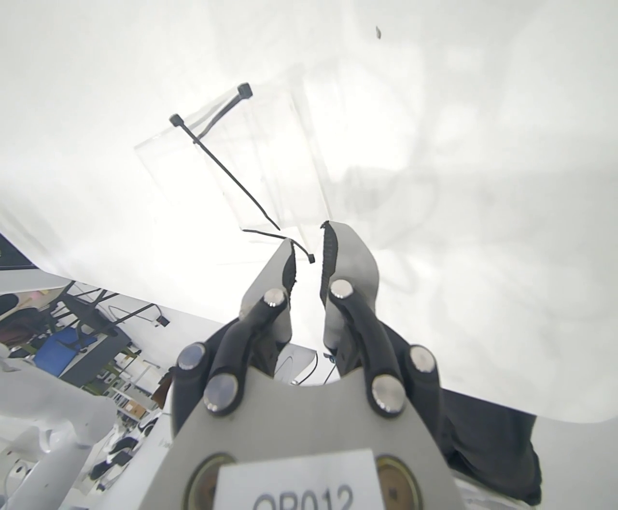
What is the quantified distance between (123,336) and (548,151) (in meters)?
4.700

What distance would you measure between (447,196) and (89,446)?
0.906m

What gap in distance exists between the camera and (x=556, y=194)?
0.339ft

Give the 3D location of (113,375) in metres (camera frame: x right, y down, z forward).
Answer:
(-3.622, 2.394, 3.871)

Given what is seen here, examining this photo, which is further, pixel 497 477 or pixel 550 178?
pixel 497 477

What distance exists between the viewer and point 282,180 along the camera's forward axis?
6.00 inches

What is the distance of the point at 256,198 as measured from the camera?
0.556ft

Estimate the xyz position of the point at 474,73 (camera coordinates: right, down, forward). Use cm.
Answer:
(6.7, -7.1, 9.1)

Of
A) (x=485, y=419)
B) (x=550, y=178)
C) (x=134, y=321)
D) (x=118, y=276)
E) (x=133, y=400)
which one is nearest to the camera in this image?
(x=550, y=178)

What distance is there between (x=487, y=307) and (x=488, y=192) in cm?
8.7

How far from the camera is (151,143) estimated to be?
176 mm

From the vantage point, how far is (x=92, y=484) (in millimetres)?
3333

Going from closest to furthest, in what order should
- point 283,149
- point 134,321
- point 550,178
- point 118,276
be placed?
point 550,178 < point 283,149 < point 118,276 < point 134,321

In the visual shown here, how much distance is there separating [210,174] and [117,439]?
6.209 meters

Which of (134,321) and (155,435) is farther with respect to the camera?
(134,321)

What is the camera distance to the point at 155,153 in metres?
0.181

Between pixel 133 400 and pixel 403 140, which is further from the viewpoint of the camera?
pixel 133 400

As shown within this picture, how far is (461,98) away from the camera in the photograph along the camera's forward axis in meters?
0.097

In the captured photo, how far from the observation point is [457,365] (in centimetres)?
19.8

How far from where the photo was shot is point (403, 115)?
0.107 metres

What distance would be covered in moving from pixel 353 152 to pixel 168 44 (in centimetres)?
12.8

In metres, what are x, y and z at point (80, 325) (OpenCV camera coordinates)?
(-2.093, 0.739, 1.917)

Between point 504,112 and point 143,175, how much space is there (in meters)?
0.266
